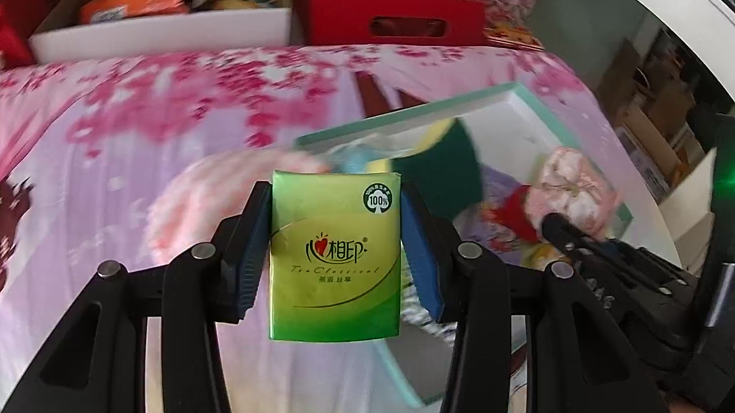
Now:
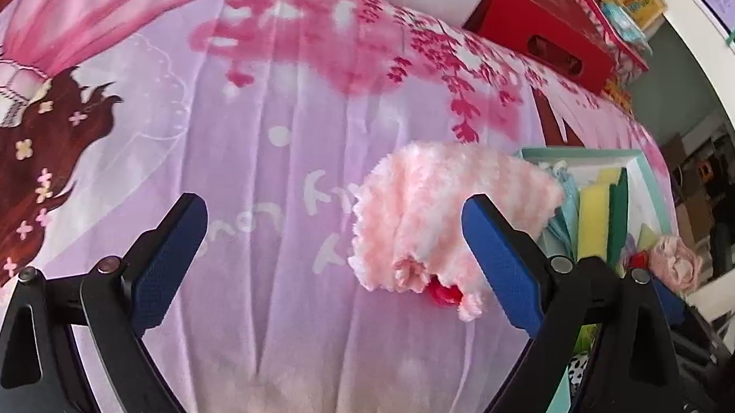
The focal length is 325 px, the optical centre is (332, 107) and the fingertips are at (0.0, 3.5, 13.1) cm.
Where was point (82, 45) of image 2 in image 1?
[10, 160]
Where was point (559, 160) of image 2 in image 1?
[371, 131]
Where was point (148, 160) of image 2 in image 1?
[49, 217]
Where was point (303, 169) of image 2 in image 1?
[130, 200]
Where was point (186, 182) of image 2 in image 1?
[68, 224]
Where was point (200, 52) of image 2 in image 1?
[71, 144]
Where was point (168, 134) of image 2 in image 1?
[57, 200]
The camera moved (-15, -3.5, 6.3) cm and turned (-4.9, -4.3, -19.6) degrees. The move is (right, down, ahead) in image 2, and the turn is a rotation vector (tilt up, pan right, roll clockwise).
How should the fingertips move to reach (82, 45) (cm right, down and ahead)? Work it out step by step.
Match in image 1: (10, 160)
Lens distortion: too large to triangulate
Estimated depth ≈ 17.5 cm
Right of the camera ≈ -17.5 cm
Down from the camera ≈ -4.3 cm
From the fingertips = (right, down, depth) - fingertips = (-17.5, -4.3, 17.5) - (0.0, 3.5, 13.1) = (-17.5, -7.8, 4.4) cm
Between the fingers? no
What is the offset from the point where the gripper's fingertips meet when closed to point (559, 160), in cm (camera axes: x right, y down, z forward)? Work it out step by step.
Match in image 1: (371, 131)
Lens distortion: too large to triangulate
Estimated depth ≈ 23.0 cm
Right of the camera ≈ 19.8 cm
Down from the camera ≈ 4.6 cm
From the fingertips = (right, down, depth) - fingertips = (19.8, 4.6, 23.0) - (0.0, 3.5, 13.1) = (19.8, 1.1, 9.9) cm
Between the fingers? no
